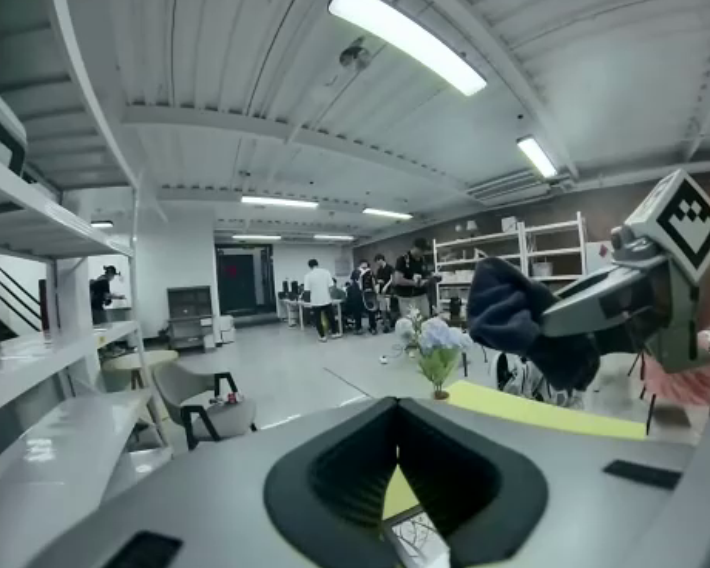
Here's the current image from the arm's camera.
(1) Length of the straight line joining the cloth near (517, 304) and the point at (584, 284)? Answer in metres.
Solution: The estimated distance from the point at (584, 284) to the cloth near (517, 304) is 0.092 metres.
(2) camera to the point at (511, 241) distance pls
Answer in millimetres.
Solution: In camera coordinates, the point at (511, 241) has a depth of 3809 millimetres.
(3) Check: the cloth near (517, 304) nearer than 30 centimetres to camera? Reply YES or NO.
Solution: YES.
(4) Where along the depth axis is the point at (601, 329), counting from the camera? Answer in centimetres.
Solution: The point at (601, 329) sits 12.3 centimetres from the camera.
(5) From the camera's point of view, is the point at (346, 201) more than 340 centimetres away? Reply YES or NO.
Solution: YES.
